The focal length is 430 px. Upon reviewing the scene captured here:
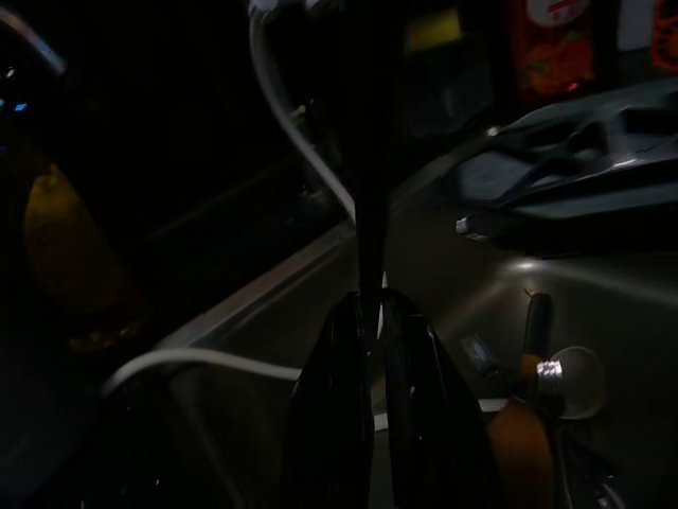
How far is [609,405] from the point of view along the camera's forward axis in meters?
0.413

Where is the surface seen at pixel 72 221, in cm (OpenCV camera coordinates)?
(-23.1, -3.5, 36.1)

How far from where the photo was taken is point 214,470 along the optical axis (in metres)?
0.271

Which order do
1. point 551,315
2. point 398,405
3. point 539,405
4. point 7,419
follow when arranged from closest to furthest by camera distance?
point 398,405
point 7,419
point 539,405
point 551,315

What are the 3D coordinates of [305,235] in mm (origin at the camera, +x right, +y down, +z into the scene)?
(-37, -27, 465)

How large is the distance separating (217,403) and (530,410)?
0.303 metres

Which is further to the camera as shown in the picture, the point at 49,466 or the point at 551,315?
the point at 551,315

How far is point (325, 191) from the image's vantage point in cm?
48.9

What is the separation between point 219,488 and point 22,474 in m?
0.122

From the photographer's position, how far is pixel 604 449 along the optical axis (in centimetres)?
38.4

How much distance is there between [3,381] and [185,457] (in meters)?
0.118

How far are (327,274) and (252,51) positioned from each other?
22.6 cm

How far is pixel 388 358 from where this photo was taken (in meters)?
0.081

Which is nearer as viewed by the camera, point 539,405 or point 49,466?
point 49,466

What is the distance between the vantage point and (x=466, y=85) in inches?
22.29

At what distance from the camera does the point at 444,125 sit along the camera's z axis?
1.874ft

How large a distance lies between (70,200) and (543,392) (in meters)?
0.484

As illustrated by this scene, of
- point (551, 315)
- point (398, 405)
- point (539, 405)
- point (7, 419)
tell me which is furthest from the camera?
point (551, 315)

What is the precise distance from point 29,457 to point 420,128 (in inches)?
20.98

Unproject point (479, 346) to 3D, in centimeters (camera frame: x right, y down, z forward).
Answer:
(17.0, 10.4, 51.0)

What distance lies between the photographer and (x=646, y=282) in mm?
486

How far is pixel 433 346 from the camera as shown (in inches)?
3.22
